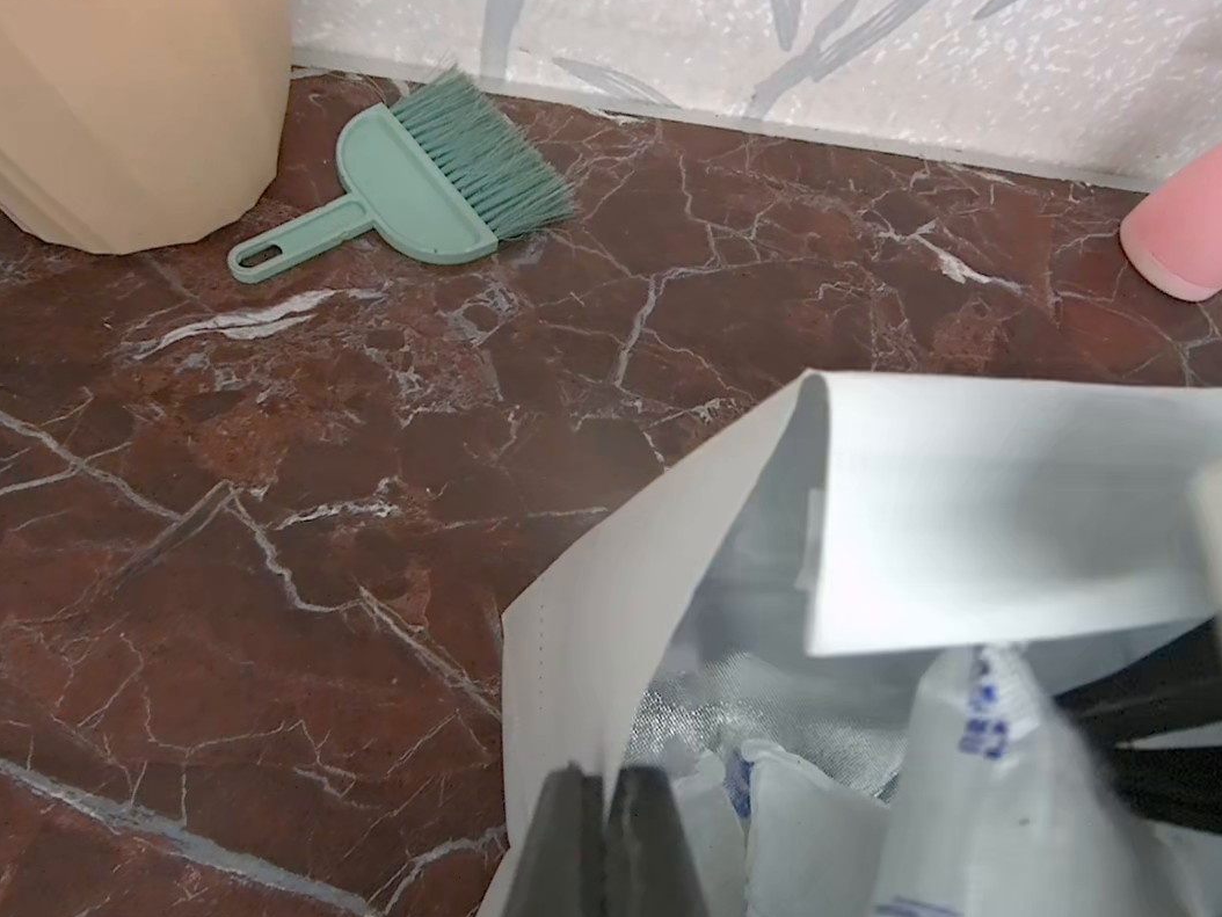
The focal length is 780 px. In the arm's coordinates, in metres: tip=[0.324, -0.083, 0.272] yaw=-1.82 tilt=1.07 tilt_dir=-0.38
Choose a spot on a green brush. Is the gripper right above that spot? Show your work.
Green brush: pixel (444, 176)
Spot straight below the gripper: (453, 889)
Gap right in the picture ≈ -0.042 m
Gap up in the picture ≈ 0.343 m
Picture right, in the arm's axes = (cos(yaw), sin(yaw)) = (cos(-1.82), sin(-1.82)) = (-0.247, -0.969)
Picture up, in the arm's axes = (-sin(yaw), cos(yaw)) = (0.969, -0.247)
Move = gap right × picture right + gap up × picture up = -0.042 × (-0.247, -0.969) + 0.343 × (0.969, -0.247) = (0.343, -0.044) m
New position = tip + move = (0.324, -0.083) + (0.343, -0.044) = (0.667, -0.127) m
Length of the move = √(0.343² + (-0.044)²) = 0.346 m
Lined up (within 0.02 m)? 0.346 ≥ 0.02, so no
